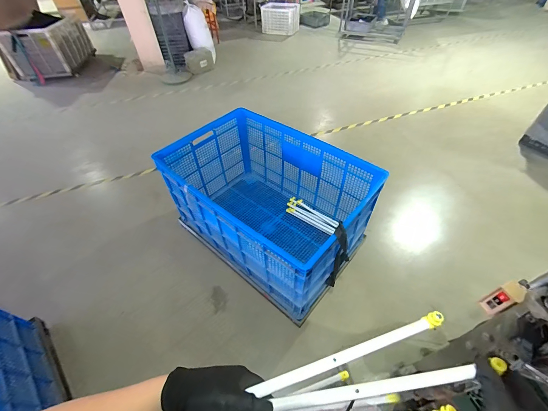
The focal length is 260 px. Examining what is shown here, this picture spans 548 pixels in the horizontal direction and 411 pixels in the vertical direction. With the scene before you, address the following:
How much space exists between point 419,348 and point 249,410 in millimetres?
1275

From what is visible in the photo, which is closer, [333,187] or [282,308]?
[282,308]

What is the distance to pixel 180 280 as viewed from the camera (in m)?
1.692

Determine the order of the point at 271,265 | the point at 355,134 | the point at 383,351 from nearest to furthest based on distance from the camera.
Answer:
1. the point at 271,265
2. the point at 383,351
3. the point at 355,134

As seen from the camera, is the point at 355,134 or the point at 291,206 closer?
the point at 291,206

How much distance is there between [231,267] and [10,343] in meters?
0.999

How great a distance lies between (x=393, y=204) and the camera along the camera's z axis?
2414mm

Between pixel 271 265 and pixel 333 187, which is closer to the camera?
pixel 271 265

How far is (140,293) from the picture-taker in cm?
170.6

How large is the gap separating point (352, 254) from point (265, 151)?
0.928 m

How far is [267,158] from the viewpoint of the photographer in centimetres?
189.2

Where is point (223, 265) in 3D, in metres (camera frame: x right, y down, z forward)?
(-0.316, 0.374, 1.604)

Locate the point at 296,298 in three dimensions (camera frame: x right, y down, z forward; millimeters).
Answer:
(107, 438, 1209)

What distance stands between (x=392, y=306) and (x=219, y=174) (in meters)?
1.516

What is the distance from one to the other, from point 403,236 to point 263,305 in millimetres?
1480

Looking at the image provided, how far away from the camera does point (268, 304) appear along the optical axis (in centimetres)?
154.7

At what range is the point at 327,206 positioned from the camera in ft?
5.702

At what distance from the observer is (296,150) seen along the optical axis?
165.3 cm

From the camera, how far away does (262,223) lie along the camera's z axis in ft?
6.047

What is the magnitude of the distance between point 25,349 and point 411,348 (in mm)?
1788

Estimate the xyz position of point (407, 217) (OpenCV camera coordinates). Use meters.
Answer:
(1.196, 0.110, 2.318)

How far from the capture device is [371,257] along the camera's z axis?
6.208ft

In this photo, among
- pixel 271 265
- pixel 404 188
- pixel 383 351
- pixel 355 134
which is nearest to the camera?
pixel 271 265
